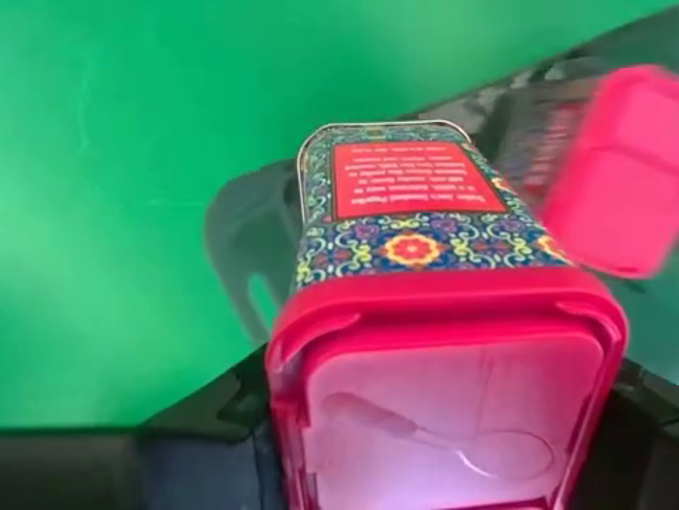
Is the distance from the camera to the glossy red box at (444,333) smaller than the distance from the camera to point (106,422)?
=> Yep
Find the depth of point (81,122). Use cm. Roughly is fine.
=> Approx. 24 centimetres
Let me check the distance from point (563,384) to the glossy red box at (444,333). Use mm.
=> Approx. 20 millimetres
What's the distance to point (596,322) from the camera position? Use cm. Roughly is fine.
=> Approx. 6 centimetres
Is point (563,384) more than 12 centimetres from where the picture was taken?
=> Nope
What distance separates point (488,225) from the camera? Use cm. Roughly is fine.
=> Approx. 7 centimetres
